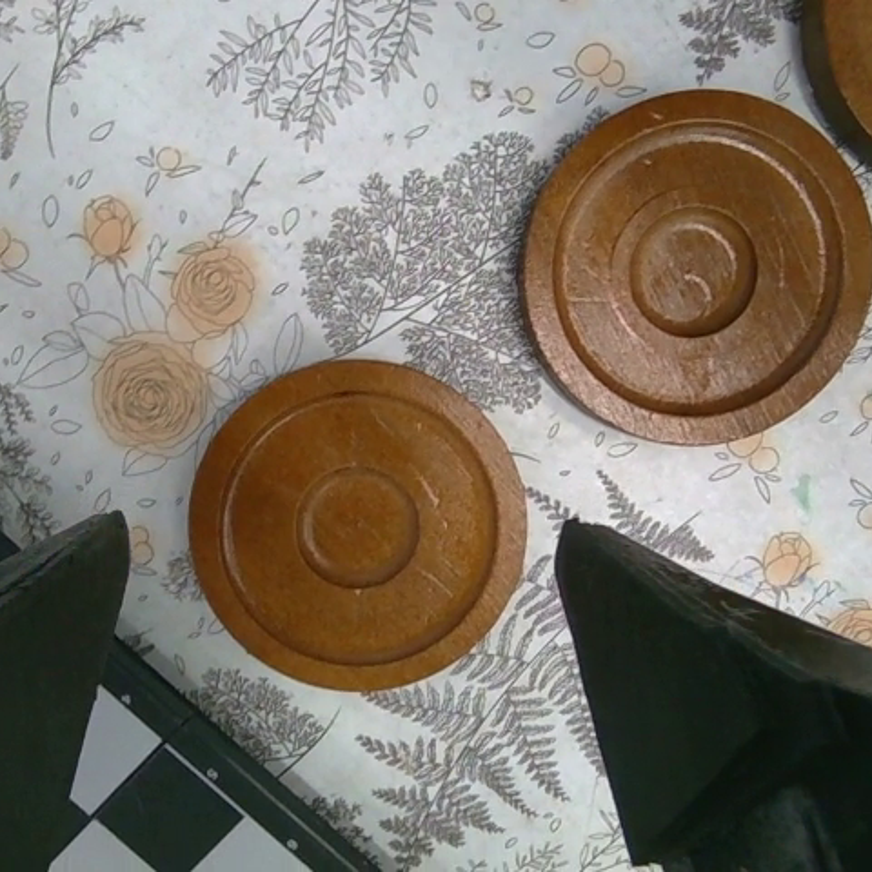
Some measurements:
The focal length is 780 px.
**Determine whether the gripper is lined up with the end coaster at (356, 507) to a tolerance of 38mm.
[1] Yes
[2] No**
[2]

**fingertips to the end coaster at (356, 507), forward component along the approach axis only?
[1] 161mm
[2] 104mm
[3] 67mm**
[3]

